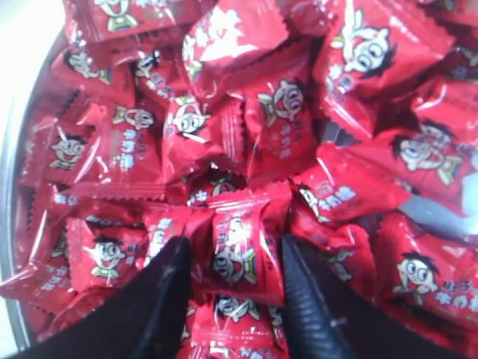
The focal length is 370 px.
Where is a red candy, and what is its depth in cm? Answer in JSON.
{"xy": [107, 252], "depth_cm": 13.5}
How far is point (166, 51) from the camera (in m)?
0.126
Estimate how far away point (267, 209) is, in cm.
12.1
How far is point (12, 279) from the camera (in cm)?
14.2
